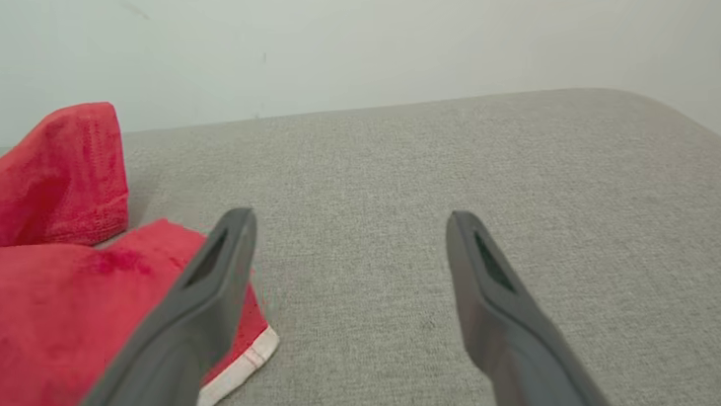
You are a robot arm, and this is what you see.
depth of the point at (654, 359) Roughly 21.3cm.
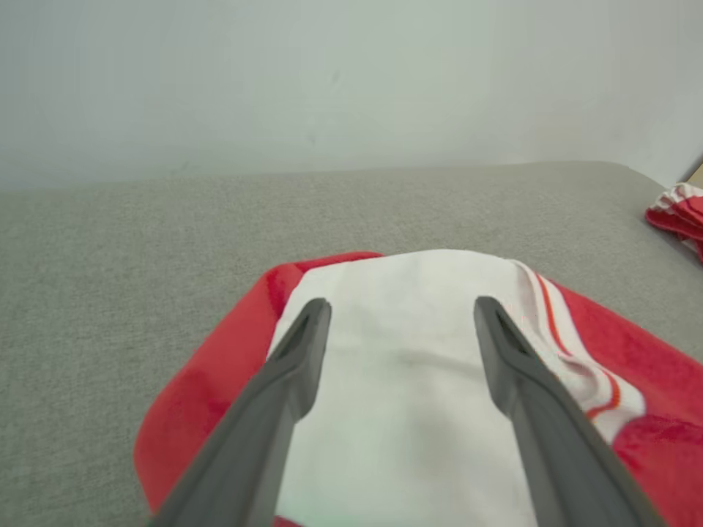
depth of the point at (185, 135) Roughly 48.3cm.
